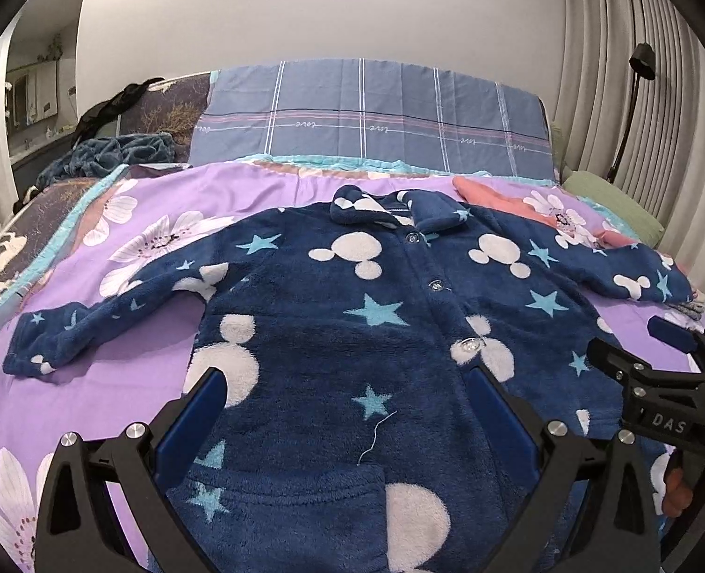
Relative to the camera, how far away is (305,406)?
178mm

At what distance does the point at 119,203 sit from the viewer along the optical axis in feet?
1.524

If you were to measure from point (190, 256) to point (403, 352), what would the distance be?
27.3 centimetres

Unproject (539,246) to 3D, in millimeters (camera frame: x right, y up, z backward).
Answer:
(282, 61, -365)

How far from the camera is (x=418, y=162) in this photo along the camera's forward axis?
0.922 metres

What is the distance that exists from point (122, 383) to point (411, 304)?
283 mm

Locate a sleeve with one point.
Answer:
(72,329)

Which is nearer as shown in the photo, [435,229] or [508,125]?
[435,229]

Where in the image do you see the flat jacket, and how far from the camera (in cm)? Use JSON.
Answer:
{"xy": [352, 319], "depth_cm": 25.0}

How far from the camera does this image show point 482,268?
334 millimetres

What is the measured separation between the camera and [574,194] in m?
0.929

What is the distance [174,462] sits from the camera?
6.2 cm

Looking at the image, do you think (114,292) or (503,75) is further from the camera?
(503,75)

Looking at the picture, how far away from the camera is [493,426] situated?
0.273 ft

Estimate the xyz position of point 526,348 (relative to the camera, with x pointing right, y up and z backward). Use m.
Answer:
(0.161, -0.058, -0.228)

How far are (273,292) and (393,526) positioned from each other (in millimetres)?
215

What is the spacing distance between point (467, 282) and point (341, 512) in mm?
267

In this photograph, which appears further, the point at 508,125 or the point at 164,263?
the point at 508,125

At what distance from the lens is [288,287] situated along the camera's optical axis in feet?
0.890
